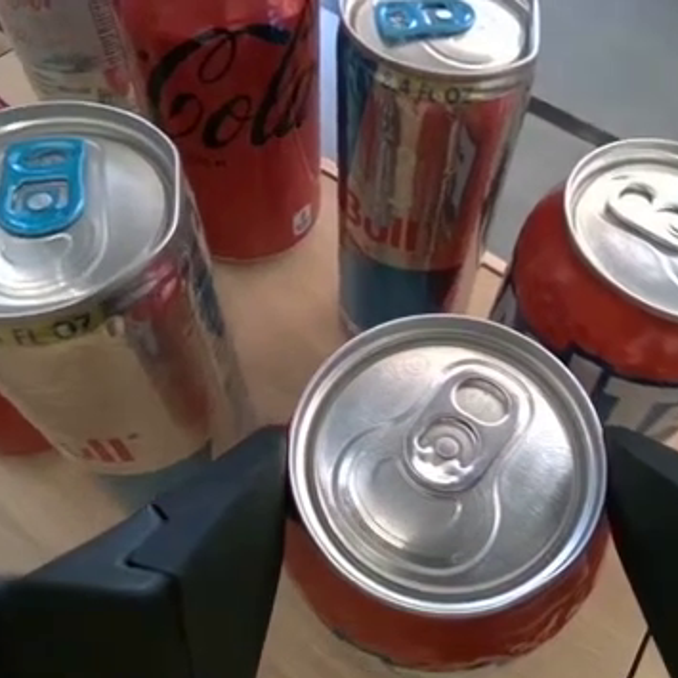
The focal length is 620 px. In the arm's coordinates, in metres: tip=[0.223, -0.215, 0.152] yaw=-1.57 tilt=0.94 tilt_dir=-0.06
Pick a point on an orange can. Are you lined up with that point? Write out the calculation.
Orange can: pixel (445, 476)
Going straight down, the gripper lands at: (459, 451)
Error right in the image ≈ -0.004 m
Error up in the image ≈ -0.006 m
Image right, in the arm's axes = (cos(yaw), sin(yaw)) = (cos(-1.57), sin(-1.57)) = (0.001, -1.000)
Image up, in the arm's axes = (-sin(yaw), cos(yaw)) = (1.000, 0.001)
Move = error right × image right + error up × image up = -0.004 × (0.001, -1.000) + (-0.006) × (1.000, 0.001) = (-0.006, 0.004) m
Target = tip + move = (0.223, -0.215) + (-0.006, 0.004) = (0.217, -0.211) m
Length of the move = √((-0.006)² + 0.004²) = 0.007 m
Lined up (within 0.02 m)? 0.007 < 0.02, so yes
